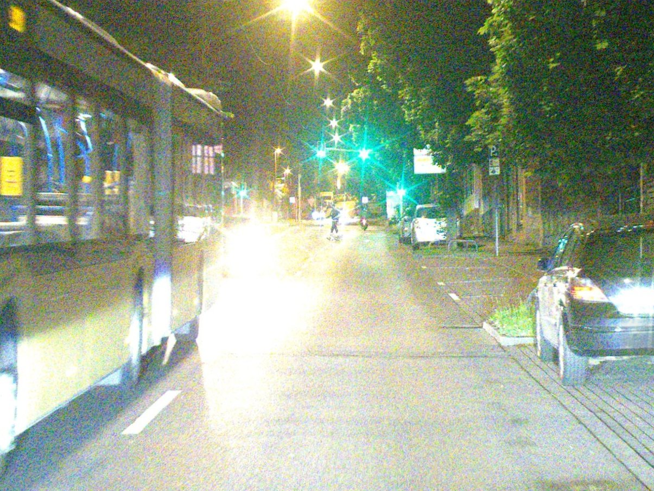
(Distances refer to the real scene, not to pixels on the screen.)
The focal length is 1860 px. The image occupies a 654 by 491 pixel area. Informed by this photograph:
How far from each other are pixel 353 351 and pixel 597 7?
5021mm

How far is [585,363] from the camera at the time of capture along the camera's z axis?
624 inches

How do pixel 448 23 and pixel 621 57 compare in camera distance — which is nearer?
pixel 621 57

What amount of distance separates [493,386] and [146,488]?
662 centimetres

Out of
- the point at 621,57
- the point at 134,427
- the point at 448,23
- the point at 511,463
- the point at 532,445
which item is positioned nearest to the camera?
the point at 511,463

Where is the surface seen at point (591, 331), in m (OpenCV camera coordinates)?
(2.22, 0.71, 15.53)

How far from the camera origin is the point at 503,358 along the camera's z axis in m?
19.7

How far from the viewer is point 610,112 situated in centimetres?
2145

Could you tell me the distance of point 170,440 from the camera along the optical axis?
12.7m

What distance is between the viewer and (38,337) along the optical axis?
1072 cm

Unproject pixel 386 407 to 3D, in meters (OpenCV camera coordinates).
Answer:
(0.47, 1.27, 14.72)

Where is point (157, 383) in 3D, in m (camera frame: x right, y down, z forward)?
(-1.48, 1.19, 16.32)

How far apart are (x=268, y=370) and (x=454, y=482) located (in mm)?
7510

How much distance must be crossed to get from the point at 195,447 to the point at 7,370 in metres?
2.99

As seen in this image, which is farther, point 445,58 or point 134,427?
point 445,58

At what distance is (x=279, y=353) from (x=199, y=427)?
6.97 m

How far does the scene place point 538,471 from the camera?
11.1 meters

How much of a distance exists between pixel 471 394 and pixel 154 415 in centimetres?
301

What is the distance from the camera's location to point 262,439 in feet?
41.5

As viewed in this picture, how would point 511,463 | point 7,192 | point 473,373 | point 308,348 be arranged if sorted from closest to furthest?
point 7,192 < point 511,463 < point 473,373 < point 308,348

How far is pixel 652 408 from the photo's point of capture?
1454 centimetres

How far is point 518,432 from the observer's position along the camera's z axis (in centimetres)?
1303

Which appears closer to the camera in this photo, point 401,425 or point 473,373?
point 401,425
